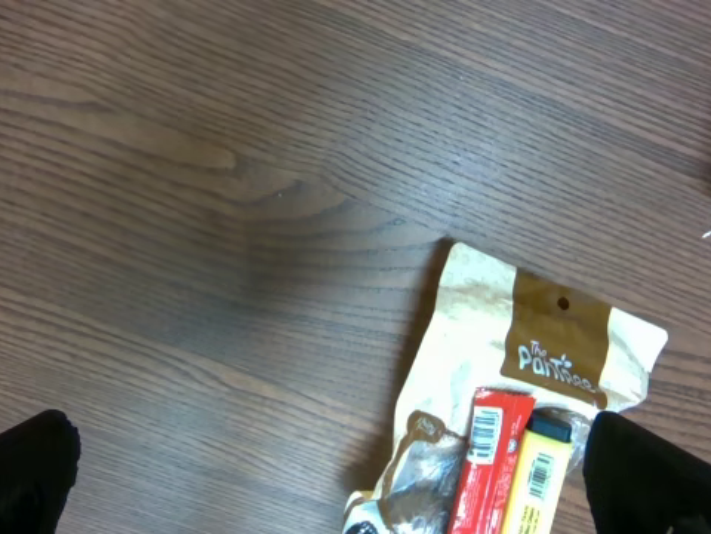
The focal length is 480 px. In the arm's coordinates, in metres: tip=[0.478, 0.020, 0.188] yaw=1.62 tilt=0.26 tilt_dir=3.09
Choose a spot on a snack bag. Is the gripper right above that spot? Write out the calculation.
Snack bag: at (525, 335)
Going straight down, the gripper lands at: (310, 262)
Offset right in the picture ≈ 0.116 m
Offset up in the picture ≈ -0.034 m
Picture right, in the arm's axes = (cos(yaw), sin(yaw)) = (cos(1.62), sin(1.62)) = (-0.049, 0.999)
Picture up, in the arm's axes = (-sin(yaw), cos(yaw)) = (-0.999, -0.049)
Move = offset right · picture right + offset up · picture up = 0.116 · (-0.049, 0.999) + (-0.034) · (-0.999, -0.049) = (0.028, 0.118) m
Goal = tip + move = (0.478, 0.020) + (0.028, 0.118) = (0.506, 0.138) m
Distance to move = √(0.028² + 0.118²) = 0.121 m
Lined up (within 0.02 m)? 0.121 ≥ 0.02, so no
